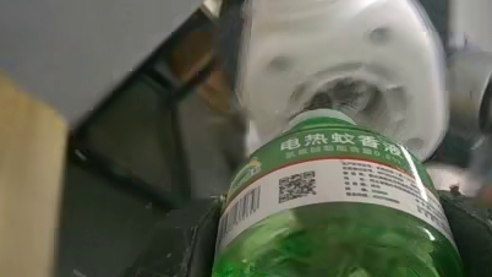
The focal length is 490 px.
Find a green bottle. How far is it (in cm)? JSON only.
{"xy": [339, 270], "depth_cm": 7.8}
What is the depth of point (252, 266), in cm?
7.7
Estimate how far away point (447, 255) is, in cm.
7.6
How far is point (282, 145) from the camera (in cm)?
8.9
